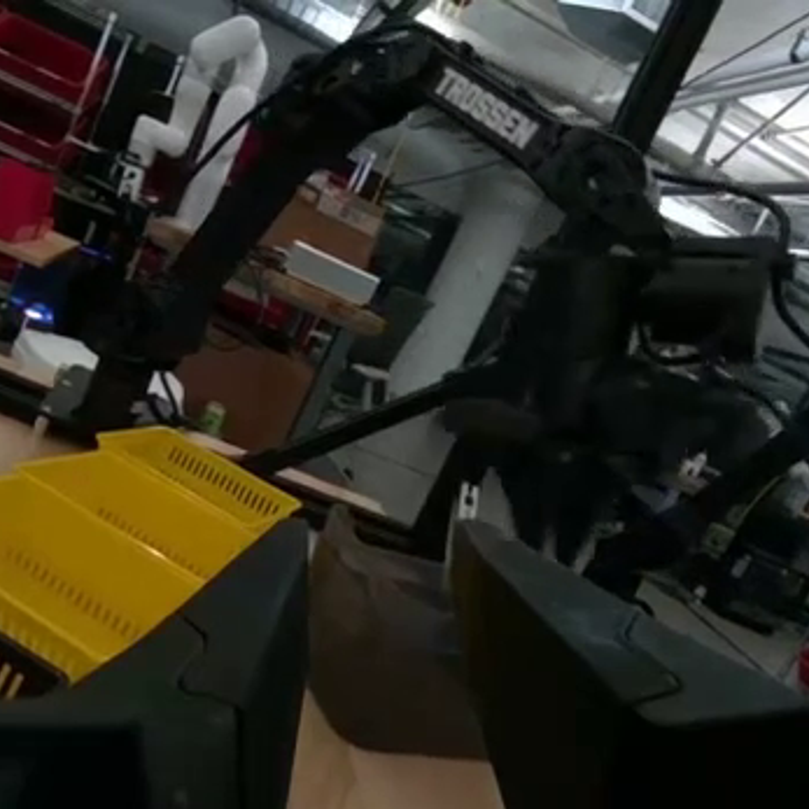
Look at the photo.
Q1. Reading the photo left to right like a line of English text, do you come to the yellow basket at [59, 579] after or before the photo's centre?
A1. Before

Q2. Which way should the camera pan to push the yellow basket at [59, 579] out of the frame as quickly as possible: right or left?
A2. Right

